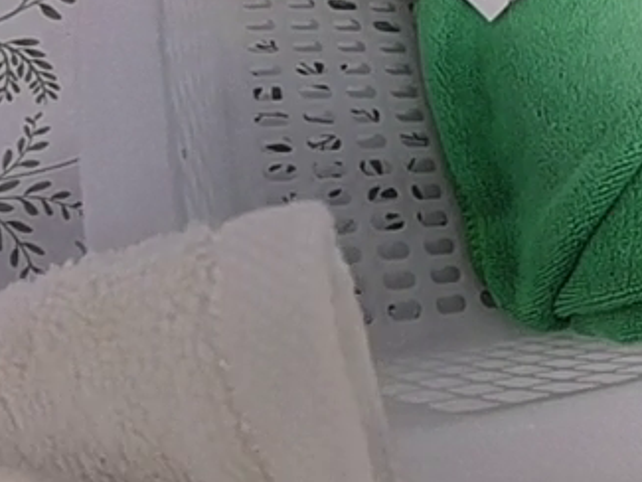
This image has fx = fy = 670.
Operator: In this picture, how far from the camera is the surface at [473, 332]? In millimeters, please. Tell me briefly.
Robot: The z-distance from the camera to the surface at [473, 332] is 206mm.
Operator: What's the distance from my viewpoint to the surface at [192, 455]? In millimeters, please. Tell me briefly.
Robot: The distance between the lens and the surface at [192, 455] is 88mm.
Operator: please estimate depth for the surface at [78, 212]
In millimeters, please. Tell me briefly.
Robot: From the lens, the surface at [78, 212] is about 194mm away.
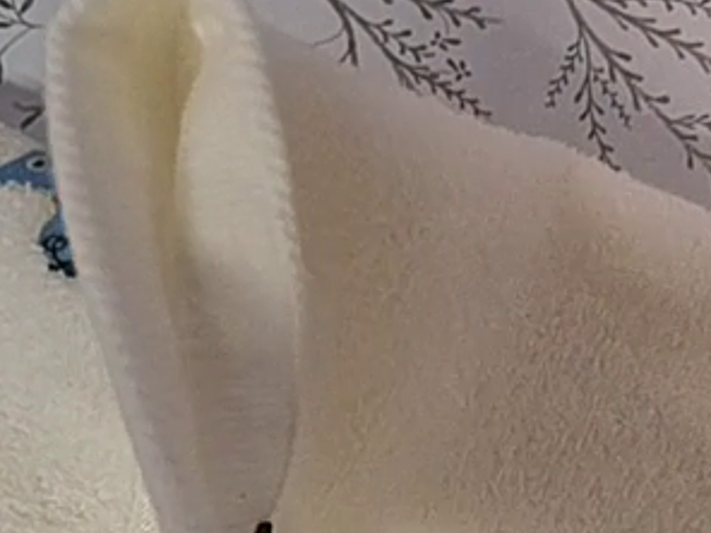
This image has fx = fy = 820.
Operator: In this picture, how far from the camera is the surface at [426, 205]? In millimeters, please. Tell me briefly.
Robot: The z-distance from the camera to the surface at [426, 205] is 156mm.
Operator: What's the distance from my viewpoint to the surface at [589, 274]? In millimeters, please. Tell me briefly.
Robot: The distance between the lens and the surface at [589, 274] is 152mm.
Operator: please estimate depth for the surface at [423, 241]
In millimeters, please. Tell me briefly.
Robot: From the lens, the surface at [423, 241] is about 154mm away.
